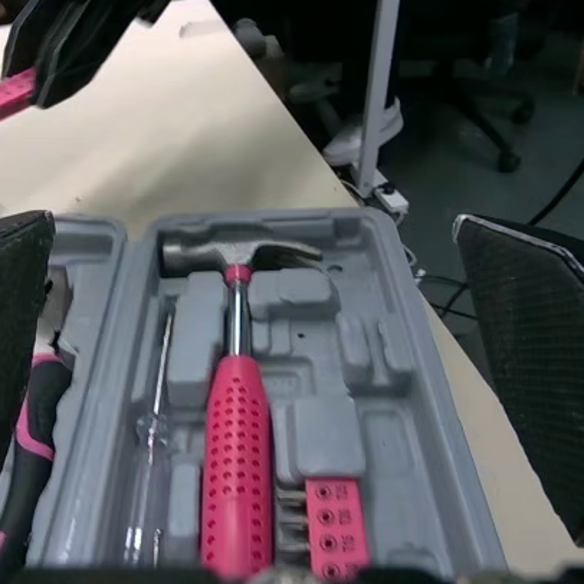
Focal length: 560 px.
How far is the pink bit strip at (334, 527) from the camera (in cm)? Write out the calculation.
True size: about 1.6 cm
Edge pixels: (308, 529), (363, 525)
Size in pixels = sqrt((363 - 308)^2 + (529 - 525)^2) = 55 px
Distance from the camera = focal length * true size / size in pixels = 560 * 1.6 / 55 = 16.3 cm
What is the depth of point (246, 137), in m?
0.385
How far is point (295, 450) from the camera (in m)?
0.177
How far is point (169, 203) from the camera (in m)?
0.332
